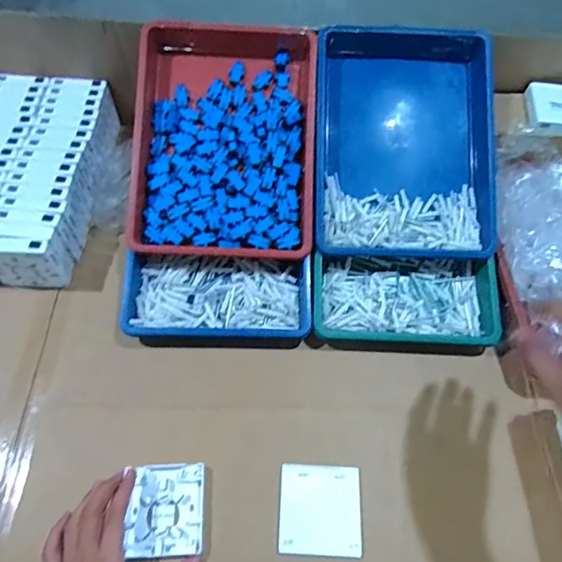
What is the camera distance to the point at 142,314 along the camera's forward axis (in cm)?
58.1

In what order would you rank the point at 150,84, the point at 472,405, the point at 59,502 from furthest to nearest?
1. the point at 150,84
2. the point at 472,405
3. the point at 59,502

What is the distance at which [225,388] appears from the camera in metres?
0.59

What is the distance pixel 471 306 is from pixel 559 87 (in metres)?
0.36

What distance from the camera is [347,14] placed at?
2.40 meters

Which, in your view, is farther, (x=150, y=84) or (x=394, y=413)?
(x=150, y=84)

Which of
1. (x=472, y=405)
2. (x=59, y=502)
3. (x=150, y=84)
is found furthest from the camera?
(x=150, y=84)

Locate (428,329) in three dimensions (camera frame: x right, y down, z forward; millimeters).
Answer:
(190, 62, 583)

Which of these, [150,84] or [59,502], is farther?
[150,84]

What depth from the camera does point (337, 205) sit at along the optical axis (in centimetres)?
61.2

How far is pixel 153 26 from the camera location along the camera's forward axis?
23.66 inches

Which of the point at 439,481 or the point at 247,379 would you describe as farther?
the point at 247,379

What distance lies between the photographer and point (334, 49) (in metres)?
0.61

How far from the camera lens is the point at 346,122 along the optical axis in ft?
2.06

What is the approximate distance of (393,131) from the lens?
63.7 centimetres

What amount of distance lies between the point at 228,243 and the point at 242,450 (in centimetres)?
26.3

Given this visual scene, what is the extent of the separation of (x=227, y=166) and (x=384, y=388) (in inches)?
13.99

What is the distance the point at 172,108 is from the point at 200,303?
0.27 m

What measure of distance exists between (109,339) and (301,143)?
0.36 meters

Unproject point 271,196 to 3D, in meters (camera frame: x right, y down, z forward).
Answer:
(-0.013, -0.113, 0.607)

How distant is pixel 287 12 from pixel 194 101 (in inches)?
81.28

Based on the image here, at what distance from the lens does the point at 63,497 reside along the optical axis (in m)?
0.51

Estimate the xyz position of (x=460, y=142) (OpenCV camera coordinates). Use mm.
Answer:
(252, -195, 636)
